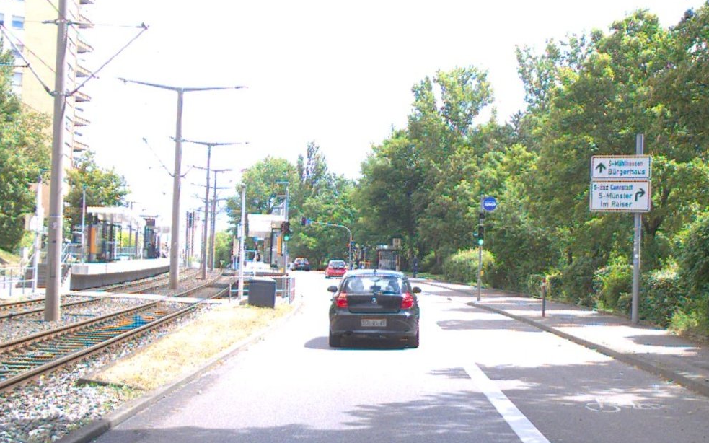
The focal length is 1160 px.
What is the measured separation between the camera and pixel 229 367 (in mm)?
17440

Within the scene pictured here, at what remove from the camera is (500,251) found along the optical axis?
197ft

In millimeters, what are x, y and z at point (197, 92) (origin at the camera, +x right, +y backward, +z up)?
(-7862, -59358, 6177)

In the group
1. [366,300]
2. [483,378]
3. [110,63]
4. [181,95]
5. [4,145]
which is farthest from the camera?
[4,145]

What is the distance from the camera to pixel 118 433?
34.3ft

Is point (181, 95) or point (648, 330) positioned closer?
point (648, 330)

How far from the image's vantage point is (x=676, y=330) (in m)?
25.3

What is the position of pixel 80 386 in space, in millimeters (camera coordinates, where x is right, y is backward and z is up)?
(-3128, -13400, -1796)

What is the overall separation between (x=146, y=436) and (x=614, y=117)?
23.8 metres

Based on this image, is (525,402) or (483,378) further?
(483,378)

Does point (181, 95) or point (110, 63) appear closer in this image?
point (110, 63)

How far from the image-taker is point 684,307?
27.2 meters

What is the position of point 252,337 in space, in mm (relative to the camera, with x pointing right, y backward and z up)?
(-2020, -22991, -2173)

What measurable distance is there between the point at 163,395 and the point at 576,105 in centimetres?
2148

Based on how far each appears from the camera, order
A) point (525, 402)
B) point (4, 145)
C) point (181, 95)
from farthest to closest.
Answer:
point (4, 145) → point (181, 95) → point (525, 402)

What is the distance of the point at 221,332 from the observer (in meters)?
22.8

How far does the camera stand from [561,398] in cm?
1365

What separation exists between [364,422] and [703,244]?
42.5 ft

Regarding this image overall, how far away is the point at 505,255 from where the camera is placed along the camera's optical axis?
6316 cm

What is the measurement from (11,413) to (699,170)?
70.0ft

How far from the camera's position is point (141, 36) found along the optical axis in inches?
1157

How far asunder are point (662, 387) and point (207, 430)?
685cm

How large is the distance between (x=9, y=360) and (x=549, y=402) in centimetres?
948
